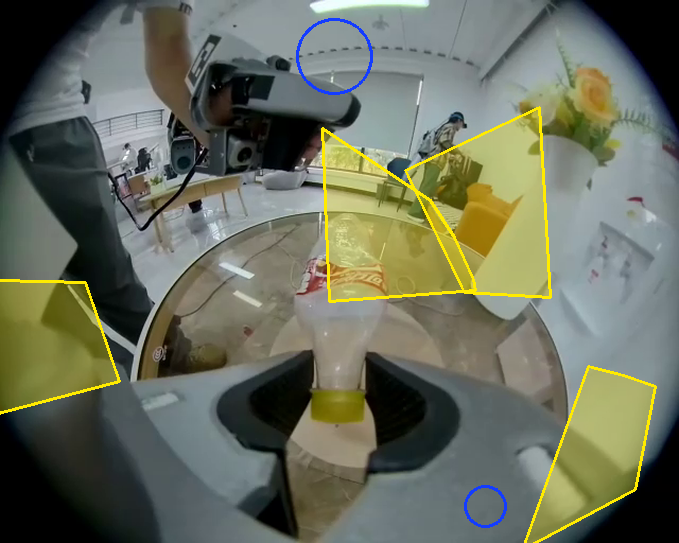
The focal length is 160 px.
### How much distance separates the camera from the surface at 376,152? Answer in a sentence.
The surface at 376,152 appears at a camera distance of 2.82 m.

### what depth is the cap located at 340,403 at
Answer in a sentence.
Judging by eye, the cap located at 340,403 is 0.09 m from the camera.

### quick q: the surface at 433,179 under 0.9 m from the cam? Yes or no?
no

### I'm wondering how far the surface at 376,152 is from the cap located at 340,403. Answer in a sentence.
From the cap located at 340,403 to the surface at 376,152 it is 3.80 m.

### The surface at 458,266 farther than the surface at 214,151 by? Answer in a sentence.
The front-to-back separation from the surface at 214,151 back to the surface at 458,266 is 0.26 m.

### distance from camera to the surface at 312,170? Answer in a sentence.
The range from the camera to the surface at 312,170 is 3.23 m.

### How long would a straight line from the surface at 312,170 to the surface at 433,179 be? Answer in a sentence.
In the real scene, the surface at 312,170 and the surface at 433,179 are separated by 2.59 m, point to point.

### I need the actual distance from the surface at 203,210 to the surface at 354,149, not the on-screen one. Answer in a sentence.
The Euclidean distance from the surface at 203,210 to the surface at 354,149 measures 3.07 m.

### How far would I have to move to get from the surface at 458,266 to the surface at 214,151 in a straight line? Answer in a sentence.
A straight line from the surface at 458,266 to the surface at 214,151 would be 0.52 m long.

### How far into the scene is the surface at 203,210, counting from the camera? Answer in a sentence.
The image puts the surface at 203,210 at a depth of 1.82 m.

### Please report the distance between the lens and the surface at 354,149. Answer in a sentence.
The surface at 354,149 sits 2.92 m from the camera.

